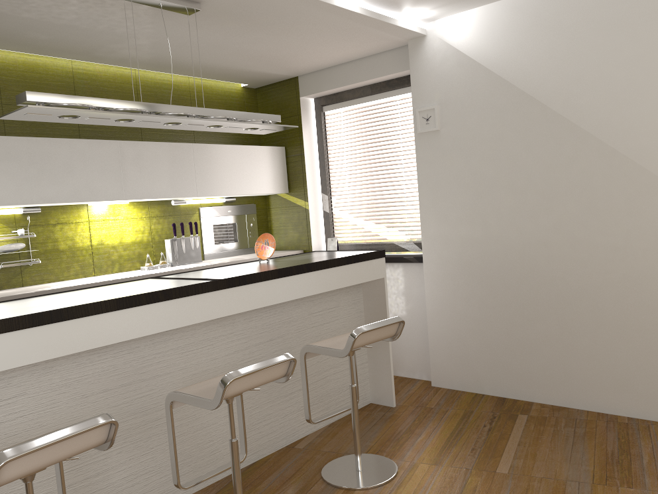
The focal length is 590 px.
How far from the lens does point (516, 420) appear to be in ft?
12.5

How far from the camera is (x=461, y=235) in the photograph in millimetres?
4325

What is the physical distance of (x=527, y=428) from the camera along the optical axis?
143 inches

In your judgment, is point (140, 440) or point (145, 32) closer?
point (140, 440)

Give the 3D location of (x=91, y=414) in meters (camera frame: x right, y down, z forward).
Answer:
(-1.10, 0.78, 2.71)

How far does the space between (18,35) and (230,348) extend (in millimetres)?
2335

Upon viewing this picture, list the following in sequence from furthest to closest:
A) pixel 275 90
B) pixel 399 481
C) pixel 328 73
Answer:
1. pixel 275 90
2. pixel 328 73
3. pixel 399 481

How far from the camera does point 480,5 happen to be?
4037 mm

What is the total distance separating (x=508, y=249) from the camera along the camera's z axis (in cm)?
410

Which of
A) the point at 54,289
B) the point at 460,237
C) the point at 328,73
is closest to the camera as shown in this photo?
the point at 54,289

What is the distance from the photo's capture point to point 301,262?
3.68 meters

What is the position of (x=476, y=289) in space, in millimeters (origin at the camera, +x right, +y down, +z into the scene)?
(1077, 309, 4286)

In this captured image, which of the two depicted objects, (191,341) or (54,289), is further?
(54,289)

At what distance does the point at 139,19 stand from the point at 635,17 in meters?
2.93

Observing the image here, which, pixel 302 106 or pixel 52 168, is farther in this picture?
pixel 302 106

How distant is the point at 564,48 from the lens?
372 centimetres

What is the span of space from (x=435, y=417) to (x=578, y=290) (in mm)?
1256

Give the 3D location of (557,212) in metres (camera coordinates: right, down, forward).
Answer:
(1.50, -0.23, 3.86)

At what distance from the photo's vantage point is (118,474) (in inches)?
111

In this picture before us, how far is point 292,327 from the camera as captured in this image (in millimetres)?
3729

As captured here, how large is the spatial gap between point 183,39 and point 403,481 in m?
3.10

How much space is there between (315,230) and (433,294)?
1.43 meters

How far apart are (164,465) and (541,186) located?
9.39 feet
